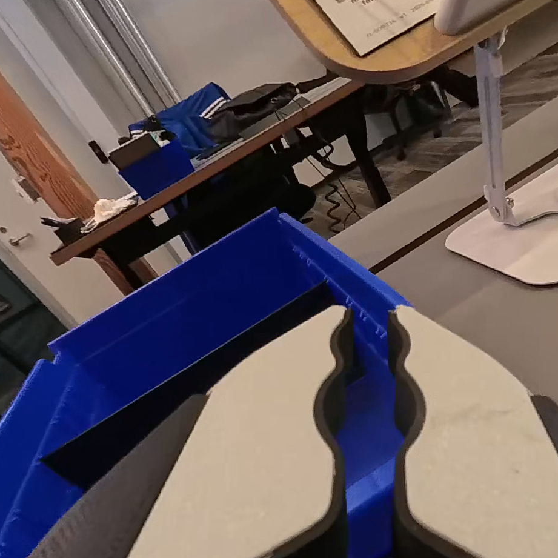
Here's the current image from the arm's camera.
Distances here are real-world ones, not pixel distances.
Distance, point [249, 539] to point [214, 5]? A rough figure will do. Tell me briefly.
Approximately 4.8 metres.

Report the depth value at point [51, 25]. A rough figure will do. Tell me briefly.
I'd estimate 4.2 metres.

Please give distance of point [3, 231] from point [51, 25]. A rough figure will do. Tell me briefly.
Looks like 1.5 metres.

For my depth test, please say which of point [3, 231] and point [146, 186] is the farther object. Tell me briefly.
Point [3, 231] is deeper.

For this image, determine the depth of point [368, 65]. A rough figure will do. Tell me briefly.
Point [368, 65] sits about 0.3 metres away.

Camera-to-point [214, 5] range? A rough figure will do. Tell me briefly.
Roughly 4.4 metres.

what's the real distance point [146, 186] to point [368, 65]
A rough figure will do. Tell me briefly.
About 1.5 metres, straight-line.

